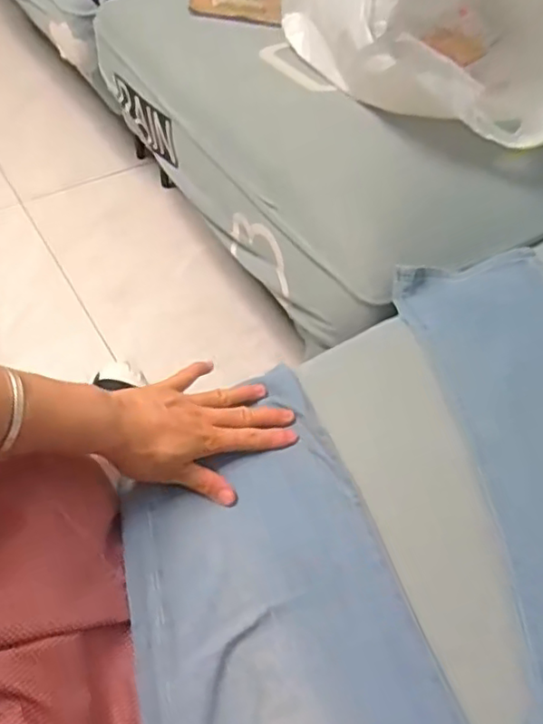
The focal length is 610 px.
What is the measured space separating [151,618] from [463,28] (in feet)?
3.238

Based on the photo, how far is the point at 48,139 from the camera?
1407 millimetres

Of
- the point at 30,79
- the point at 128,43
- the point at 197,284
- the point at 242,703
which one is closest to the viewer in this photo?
the point at 242,703

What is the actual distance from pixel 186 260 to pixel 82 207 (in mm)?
278

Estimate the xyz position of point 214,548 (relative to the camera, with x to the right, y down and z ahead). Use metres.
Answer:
(-0.047, 0.152, 0.486)

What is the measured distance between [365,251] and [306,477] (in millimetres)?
506

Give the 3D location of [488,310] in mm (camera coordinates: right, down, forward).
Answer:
(226, -53, 646)

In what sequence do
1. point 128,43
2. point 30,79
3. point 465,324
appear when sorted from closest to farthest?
1. point 465,324
2. point 128,43
3. point 30,79

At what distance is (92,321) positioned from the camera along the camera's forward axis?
1.213 m

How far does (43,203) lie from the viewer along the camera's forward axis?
4.304ft

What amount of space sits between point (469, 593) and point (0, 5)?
232.5cm

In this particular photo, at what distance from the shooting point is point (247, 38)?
979mm

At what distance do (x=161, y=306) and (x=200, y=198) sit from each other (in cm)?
29.0

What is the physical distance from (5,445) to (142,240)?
900mm

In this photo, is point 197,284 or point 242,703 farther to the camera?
point 197,284

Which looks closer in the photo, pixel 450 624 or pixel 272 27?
pixel 450 624

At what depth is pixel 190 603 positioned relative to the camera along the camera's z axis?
0.455 metres

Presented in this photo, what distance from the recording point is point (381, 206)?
913 millimetres

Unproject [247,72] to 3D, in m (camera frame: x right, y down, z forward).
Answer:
(-0.037, -0.441, 0.948)

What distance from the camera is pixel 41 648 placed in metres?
0.374

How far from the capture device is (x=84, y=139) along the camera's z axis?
4.608 feet

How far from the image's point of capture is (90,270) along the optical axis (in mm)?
1231

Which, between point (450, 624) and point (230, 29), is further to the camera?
point (230, 29)
